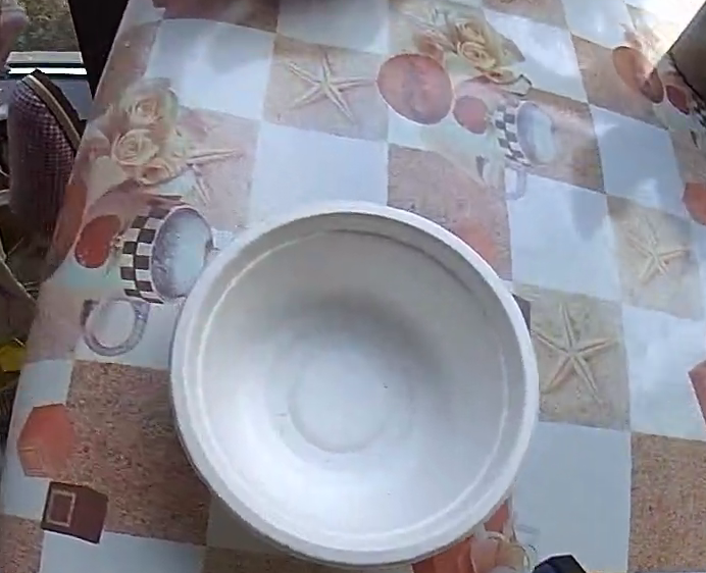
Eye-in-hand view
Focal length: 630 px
I'd like the distance from the camera to the surface at x=218, y=109.
roughly 30 cm
Compared with the surface at x=301, y=569, is the surface at x=324, y=137 closer to the camera? (yes/no)
no
The surface at x=103, y=266 is less than 50 cm from camera, true? (yes/no)
yes
Of the surface at x=650, y=69 and the surface at x=206, y=148, which lies nearer to the camera?
the surface at x=206, y=148
the depth at the surface at x=599, y=380?
roughly 29 cm
